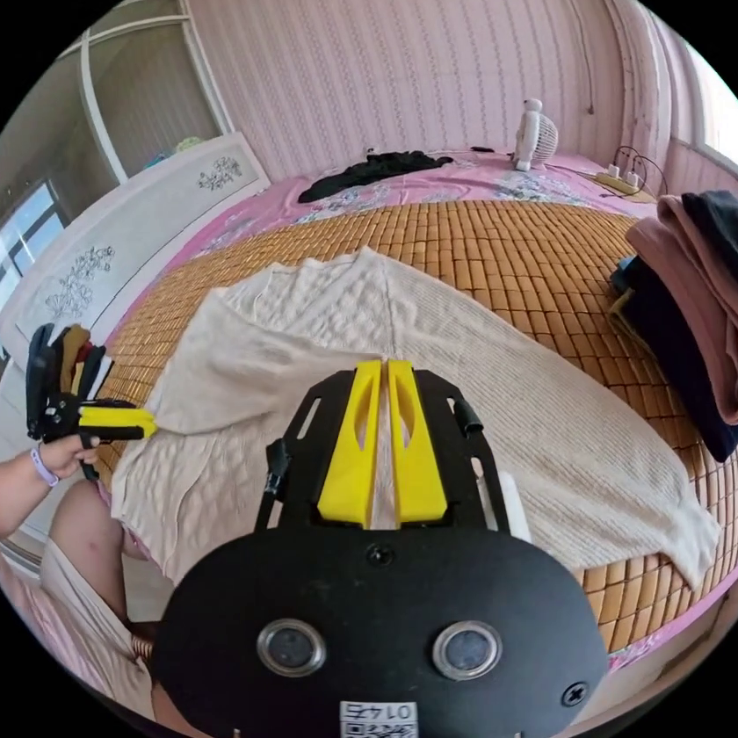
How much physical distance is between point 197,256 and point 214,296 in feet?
2.058

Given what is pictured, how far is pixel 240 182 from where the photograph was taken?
3.954 feet

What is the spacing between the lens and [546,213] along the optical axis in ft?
1.349

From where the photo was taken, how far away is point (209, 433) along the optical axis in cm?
26.9

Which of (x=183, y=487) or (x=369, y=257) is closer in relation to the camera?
(x=183, y=487)

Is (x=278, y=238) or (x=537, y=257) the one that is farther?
(x=278, y=238)

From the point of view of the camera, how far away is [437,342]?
0.888ft

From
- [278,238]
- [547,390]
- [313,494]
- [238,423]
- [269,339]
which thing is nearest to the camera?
[313,494]

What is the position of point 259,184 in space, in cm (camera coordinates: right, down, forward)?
(-78.7, -127.6, 134.7)

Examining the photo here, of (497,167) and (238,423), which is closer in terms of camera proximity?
(238,423)

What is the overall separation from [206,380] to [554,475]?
436 millimetres

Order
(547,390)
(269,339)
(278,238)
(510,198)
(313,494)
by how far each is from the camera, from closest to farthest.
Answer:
(313,494) → (547,390) → (269,339) → (510,198) → (278,238)

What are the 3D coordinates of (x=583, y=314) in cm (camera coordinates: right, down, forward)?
(28.1, -6.9, 24.2)

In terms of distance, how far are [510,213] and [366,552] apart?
0.631 metres

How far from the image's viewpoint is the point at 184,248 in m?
0.948

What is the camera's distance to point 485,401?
216 millimetres

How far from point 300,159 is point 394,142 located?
64.2 centimetres

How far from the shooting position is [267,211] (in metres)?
0.905

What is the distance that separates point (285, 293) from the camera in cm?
42.0

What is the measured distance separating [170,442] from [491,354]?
1.410ft

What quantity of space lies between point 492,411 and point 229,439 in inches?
11.18

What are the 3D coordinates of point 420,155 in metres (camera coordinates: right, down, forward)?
(0.221, -0.965, 0.844)

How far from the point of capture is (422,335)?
0.283 m
